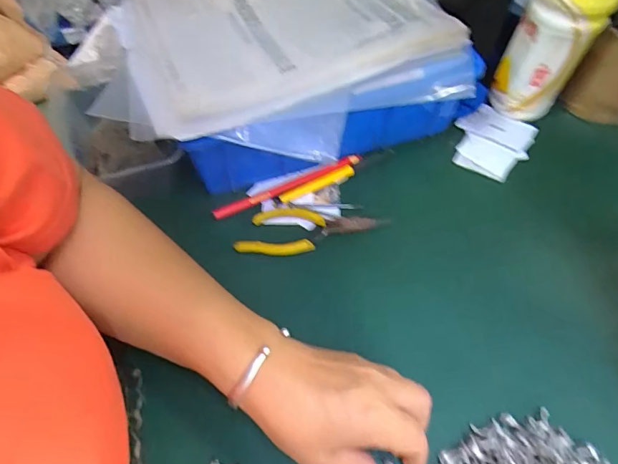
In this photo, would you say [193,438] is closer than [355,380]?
No

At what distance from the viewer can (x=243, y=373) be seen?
0.784ft

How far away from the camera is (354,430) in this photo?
0.229m

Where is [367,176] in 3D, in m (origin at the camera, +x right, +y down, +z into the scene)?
(0.060, -0.057, 0.417)

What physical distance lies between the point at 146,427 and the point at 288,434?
0.409 feet

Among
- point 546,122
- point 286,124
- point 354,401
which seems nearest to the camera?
point 354,401

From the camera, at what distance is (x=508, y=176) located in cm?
42.5

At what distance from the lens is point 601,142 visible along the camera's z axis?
0.467m

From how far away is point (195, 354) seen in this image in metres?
0.249

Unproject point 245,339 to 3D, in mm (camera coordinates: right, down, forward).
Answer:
(-39, 66, 249)

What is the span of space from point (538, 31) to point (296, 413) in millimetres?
402

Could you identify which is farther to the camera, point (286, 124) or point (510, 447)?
point (286, 124)

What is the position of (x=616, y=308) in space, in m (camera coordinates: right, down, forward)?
(0.260, 0.065, 0.347)

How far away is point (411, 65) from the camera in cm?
37.3

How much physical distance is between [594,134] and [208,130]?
0.438 meters

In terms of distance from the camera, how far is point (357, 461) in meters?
0.257

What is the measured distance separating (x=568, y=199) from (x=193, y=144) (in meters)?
0.365

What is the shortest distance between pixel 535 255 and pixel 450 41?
0.212m

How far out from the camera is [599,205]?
16.02 inches

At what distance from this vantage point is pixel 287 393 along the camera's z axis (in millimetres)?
235

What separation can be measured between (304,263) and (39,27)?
2.028 metres

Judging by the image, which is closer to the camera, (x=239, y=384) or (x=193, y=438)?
(x=239, y=384)

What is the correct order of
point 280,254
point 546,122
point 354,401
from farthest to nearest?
point 546,122, point 280,254, point 354,401
